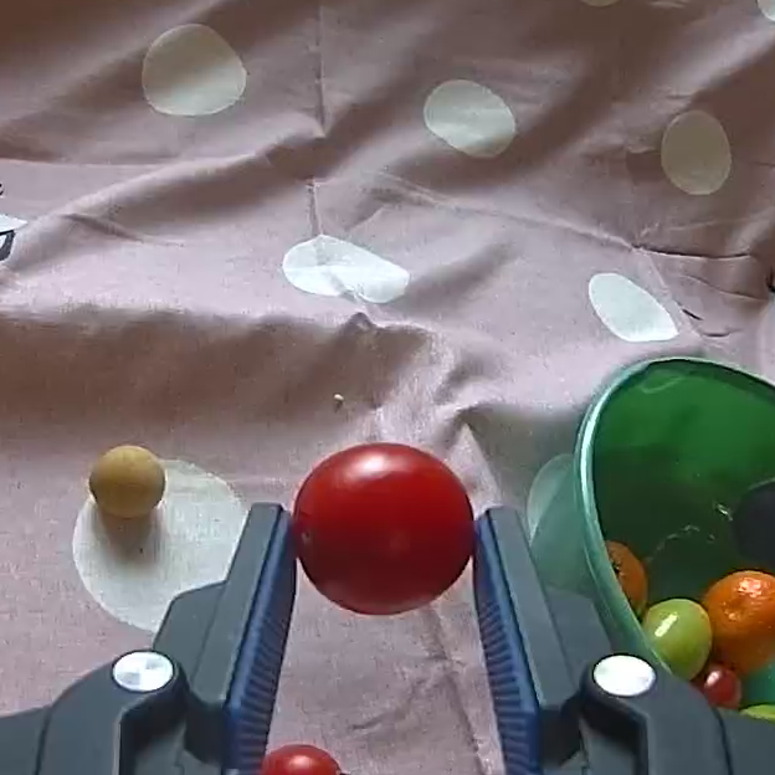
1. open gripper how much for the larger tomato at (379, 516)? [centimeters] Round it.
3 cm
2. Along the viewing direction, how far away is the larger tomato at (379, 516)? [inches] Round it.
4 in
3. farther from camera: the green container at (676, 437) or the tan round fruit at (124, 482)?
the green container
